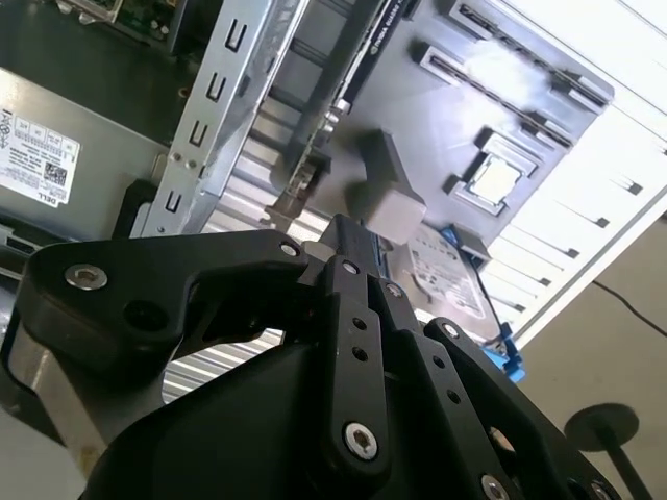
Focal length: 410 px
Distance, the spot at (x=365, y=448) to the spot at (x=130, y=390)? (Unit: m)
I'd say 0.039 meters.
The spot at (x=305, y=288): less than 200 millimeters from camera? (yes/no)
Yes.
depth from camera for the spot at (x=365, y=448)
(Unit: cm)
Looks like 6.2 centimeters.
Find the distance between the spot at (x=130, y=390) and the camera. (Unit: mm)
Estimated at 68 millimeters.
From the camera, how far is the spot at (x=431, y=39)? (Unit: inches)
Maybe 12.0 inches.
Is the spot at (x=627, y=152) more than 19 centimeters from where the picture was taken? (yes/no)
Yes.
